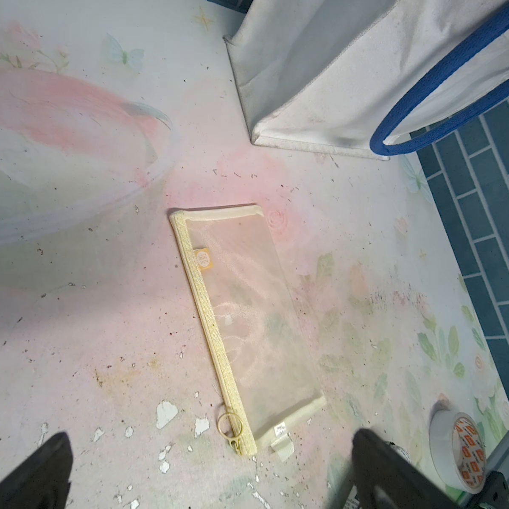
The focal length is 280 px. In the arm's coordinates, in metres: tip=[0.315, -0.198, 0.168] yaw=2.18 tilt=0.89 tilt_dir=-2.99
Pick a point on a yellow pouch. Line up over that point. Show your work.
Yellow pouch: pixel (259, 348)
Where the gripper would land: (117, 396)
Error right in the image ≈ 0.140 m
Error up in the image ≈ 0.038 m
Image right, in the arm's axes = (cos(yaw), sin(yaw)) = (cos(2.18), sin(2.18)) = (-0.572, 0.820)
Image up, in the arm's axes = (-sin(yaw), cos(yaw)) = (-0.820, -0.572)
Move = error right · image right + error up · image up = 0.140 · (-0.572, 0.820) + 0.038 · (-0.820, -0.572) = (-0.111, 0.093) m
New position = tip + move = (0.315, -0.198) + (-0.111, 0.093) = (0.204, -0.105) m
Distance to move = √((-0.111)² + 0.093²) = 0.145 m
Lined up to begin with (within 0.02 m)? 0.145 ≥ 0.02, so no
